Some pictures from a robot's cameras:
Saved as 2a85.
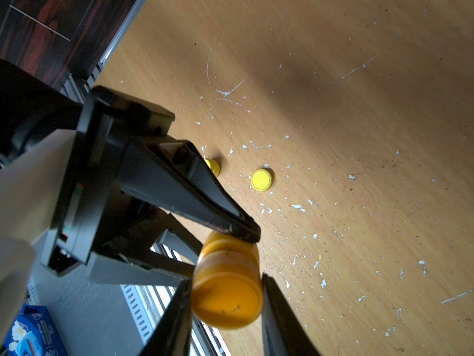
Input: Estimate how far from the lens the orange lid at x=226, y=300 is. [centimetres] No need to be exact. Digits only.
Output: 8
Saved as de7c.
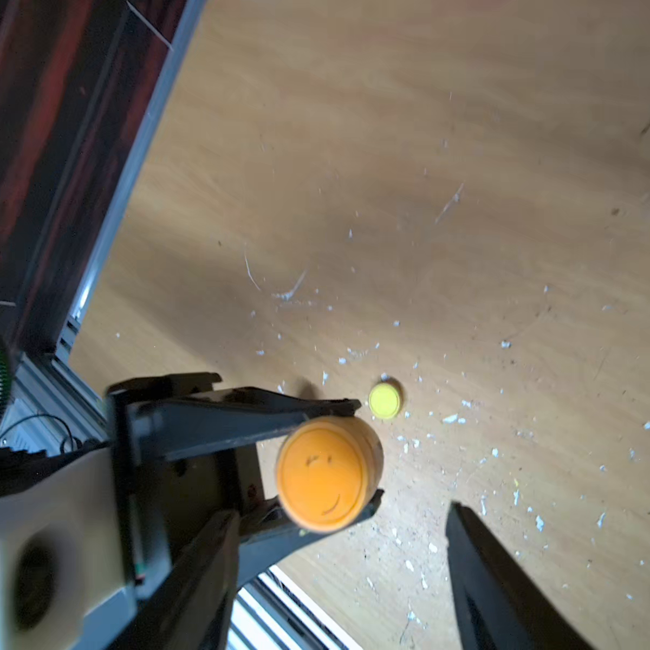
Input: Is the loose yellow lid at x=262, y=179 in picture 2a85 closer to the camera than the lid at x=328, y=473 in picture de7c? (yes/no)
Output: no
